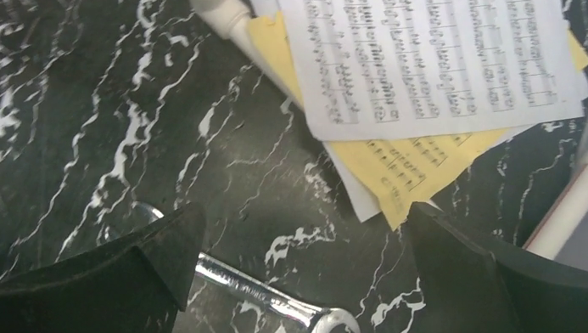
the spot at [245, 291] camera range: 31.0cm
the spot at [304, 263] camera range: 31.9cm
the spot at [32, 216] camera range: 30.1cm
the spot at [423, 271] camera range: 12.8cm
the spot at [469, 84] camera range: 34.6cm
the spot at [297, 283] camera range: 31.7cm
